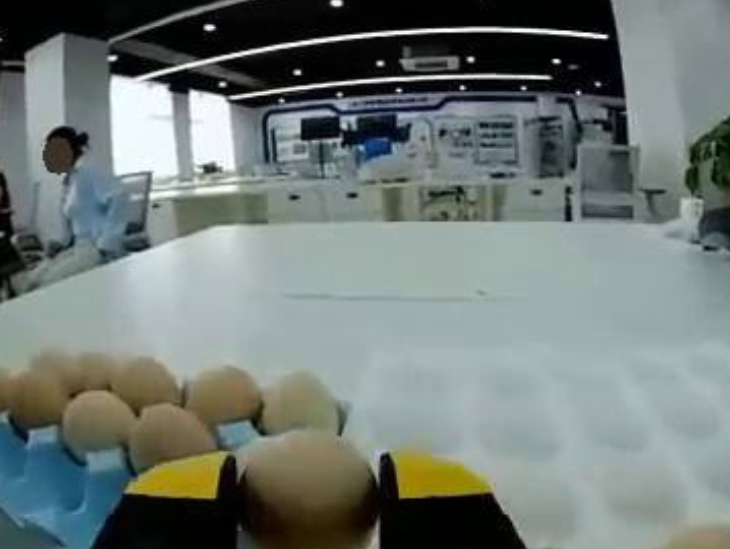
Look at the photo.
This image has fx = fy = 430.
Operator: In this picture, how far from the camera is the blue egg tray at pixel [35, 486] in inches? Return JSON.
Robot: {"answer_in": 5.8}
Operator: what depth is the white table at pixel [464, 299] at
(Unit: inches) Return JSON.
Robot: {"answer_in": 20.0}
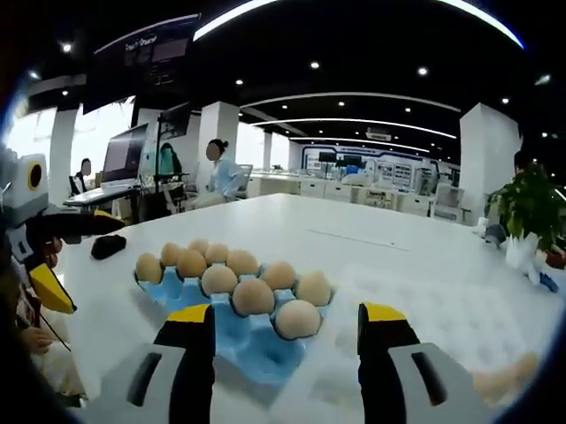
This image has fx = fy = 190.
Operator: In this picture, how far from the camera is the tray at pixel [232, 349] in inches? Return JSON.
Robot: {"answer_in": 4.7}
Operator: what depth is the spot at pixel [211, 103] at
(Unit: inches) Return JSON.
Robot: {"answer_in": 154.7}
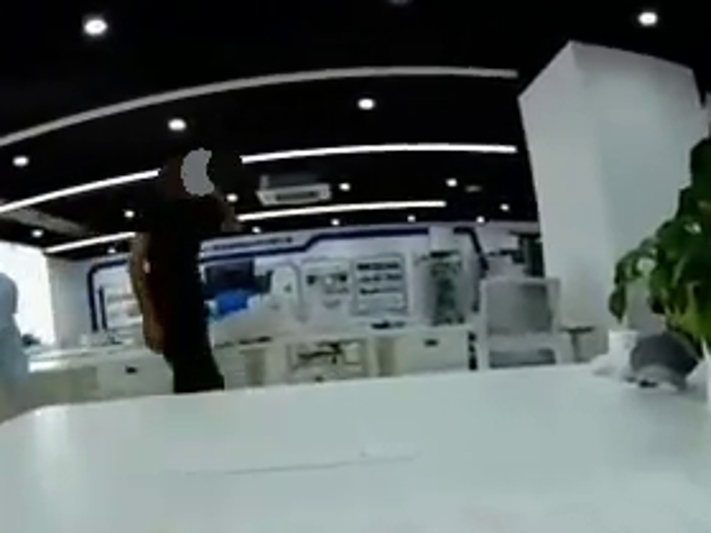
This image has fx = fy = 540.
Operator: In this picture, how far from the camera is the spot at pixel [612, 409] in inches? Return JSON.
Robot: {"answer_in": 26.9}
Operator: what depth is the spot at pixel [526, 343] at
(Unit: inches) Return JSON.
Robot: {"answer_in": 116.6}
